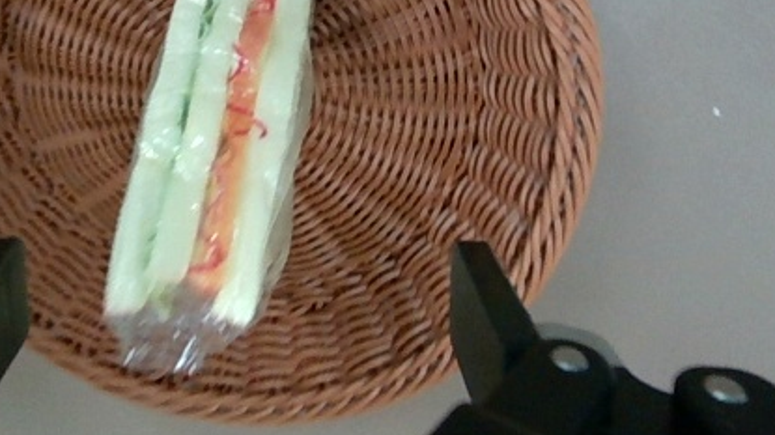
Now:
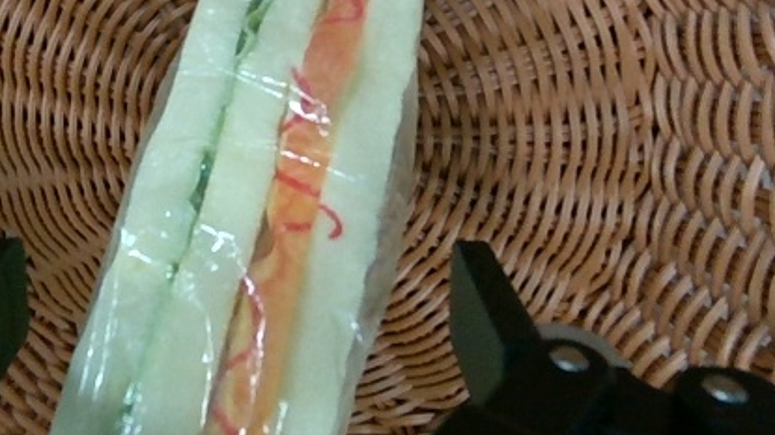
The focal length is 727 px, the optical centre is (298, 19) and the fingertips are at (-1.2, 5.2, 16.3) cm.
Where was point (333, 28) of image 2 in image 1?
[256, 17]
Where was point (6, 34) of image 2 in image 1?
[43, 39]
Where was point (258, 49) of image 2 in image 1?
[212, 34]
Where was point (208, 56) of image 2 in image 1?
[182, 41]
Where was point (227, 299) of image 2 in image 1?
[204, 174]
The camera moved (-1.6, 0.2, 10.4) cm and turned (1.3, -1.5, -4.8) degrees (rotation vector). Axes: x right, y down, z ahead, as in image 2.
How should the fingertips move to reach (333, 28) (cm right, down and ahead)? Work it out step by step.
Same point in image 1: (256, 17)
Lens distortion: small
With the camera's turn undone = (256, 17) rotated by (-1.3, 1.5, 4.8) degrees = (275, 31)
Shift in x = 275 - 333 = -58 px
Pixels from centre = 275 - 298 = -23 px
Depth = (focal length * move right - pixels from centre * move ahead) / shift = (727 * (-1.6) - (-23) * 10.4) / (-58) = (-1163.2 - (-239.2)) / (-58) = -924 / (-58) = 15.9 cm
Right of the camera = (x - centre x) * depth / focal length = (333 - 298) * 15.9 / 727 = 0.8 cm
Down from the camera = (y - centre y) * depth / focal length = (28 - 19) * 15.9 / 727 = 0.2 cm
From the fingertips = (right, down, depth) - fingertips = (0.8, 0.2, 15.9) - (-1.2, 5.2, 16.3) = (2.0, -5.0, -0.4) cm
Between the fingers? no
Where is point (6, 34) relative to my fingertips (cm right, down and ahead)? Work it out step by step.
Same point in image 1: (43, 39)
Lens distortion: small
With the camera's turn undone = (43, 39) rotated by (-1.3, 1.5, 4.8) degrees = (63, 35)
Shift in x = 63 - 6 = 57 px
Pixels from centre = 63 - 298 = -235 px
Depth = (focal length * move right - pixels from centre * move ahead) / shift = (727 * (-1.6) - (-235) * 10.4) / 57 = (-1163.2 - (-2444)) / 57 = 1280.8 / 57 = 22.5 cm
Right of the camera = (x - centre x) * depth / focal length = (6 - 298) * 22.5 / 727 = -9.0 cm
Down from the camera = (y - centre y) * depth / focal length = (34 - 19) * 22.5 / 727 = 0.5 cm
From the fingertips = (right, down, depth) - fingertips = (-9.0, 0.5, 22.5) - (-1.2, 5.2, 16.3) = (-7.8, -4.7, 6.2) cm
Between the fingers? no
